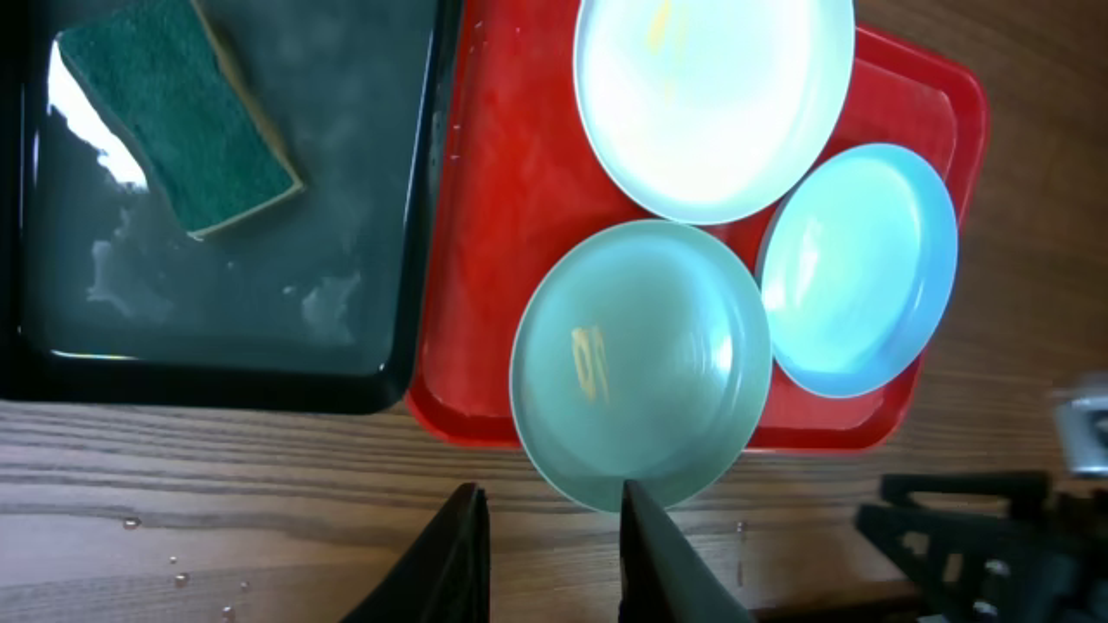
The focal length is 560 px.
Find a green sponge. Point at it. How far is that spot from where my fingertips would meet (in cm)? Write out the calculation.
Where the fingertips would meet: pixel (548, 511), depth ~ 9.5 cm
Green sponge: pixel (151, 63), depth ~ 23.3 cm
Ahead = object depth - fingertip depth = 23.3 - 9.5 = 13.8 cm
Right of the fingertips ~ -16.8 cm
Down from the fingertips ~ -13.8 cm
Total distance = sqrt(ahead**2 + right**2 + down**2) = sqrt(13.8**2 + (-16.8)**2 + (-13.8)**2) = 25.8 cm
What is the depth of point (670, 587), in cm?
6.1
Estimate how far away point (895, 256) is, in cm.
43.0
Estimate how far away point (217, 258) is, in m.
0.281
